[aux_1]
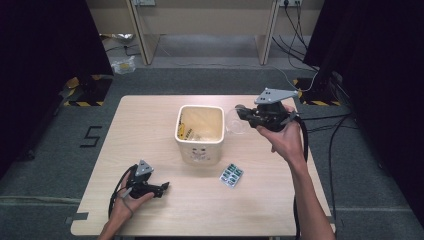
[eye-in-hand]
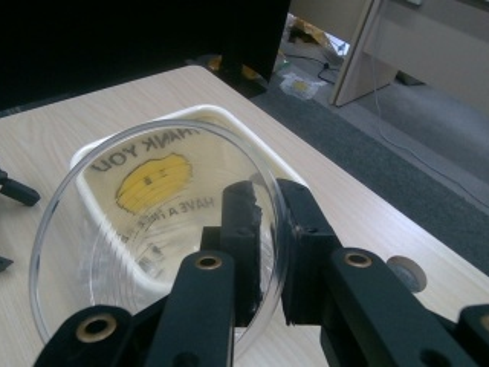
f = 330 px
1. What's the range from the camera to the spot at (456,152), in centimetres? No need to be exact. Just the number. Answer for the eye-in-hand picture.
169
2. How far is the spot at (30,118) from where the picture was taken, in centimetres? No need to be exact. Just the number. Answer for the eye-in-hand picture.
51
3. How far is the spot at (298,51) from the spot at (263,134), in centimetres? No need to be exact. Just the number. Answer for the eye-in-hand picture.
186
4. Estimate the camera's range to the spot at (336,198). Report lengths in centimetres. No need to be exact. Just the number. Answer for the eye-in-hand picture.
48
